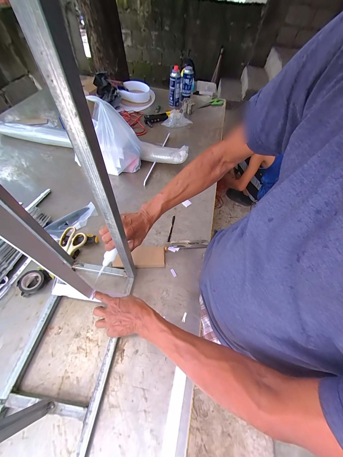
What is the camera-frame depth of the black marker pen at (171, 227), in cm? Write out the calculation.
Edges: (174, 215), (168, 242)
True size across the view ≈ 10.0 cm
Size in pixels = sqrt((174 - 168)^2 + (242 - 215)^2) = 28 px
Focal length ≈ 180 px
Depth = focal length * true size / size in pixels = 180 * 10.0 / 28 = 64.3 cm
